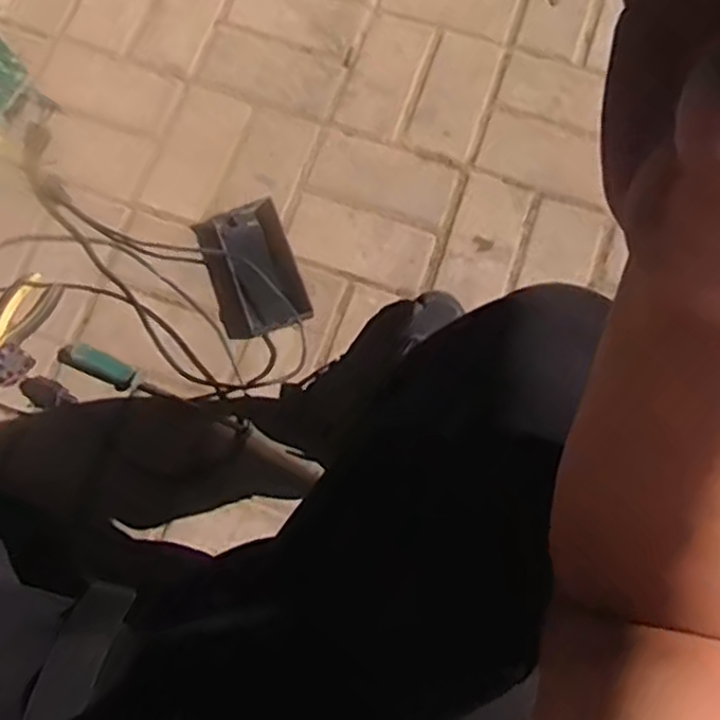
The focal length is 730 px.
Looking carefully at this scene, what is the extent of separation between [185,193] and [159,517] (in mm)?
409

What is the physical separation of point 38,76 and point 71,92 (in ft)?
0.169

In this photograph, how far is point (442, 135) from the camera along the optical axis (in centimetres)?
97.0

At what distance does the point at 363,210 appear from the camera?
3.109 feet

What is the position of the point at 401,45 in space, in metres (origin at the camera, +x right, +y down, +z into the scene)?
(0.058, -0.434, 1.004)

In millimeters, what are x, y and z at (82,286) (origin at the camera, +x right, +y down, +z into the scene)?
(-344, -91, 904)

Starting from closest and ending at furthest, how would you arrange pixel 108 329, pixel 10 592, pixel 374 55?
pixel 10 592 < pixel 108 329 < pixel 374 55

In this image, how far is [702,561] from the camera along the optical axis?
26.9 cm

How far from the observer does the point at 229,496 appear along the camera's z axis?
0.846m

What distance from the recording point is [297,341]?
2.862ft

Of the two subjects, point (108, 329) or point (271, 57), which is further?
point (271, 57)

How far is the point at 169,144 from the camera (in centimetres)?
96.3

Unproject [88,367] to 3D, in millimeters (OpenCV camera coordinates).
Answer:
(-326, 10, 876)

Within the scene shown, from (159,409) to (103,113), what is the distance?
0.415 m

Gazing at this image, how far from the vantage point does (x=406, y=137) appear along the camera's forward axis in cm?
97.0

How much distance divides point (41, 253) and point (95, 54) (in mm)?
302

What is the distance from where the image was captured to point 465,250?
934 millimetres

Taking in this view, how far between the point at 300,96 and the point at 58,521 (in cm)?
61.9

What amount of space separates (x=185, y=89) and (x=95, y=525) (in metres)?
0.583

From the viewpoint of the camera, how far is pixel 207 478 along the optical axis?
0.845 m

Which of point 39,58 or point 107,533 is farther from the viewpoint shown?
point 39,58

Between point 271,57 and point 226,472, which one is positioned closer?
point 226,472

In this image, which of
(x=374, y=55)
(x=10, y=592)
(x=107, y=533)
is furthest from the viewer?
(x=374, y=55)
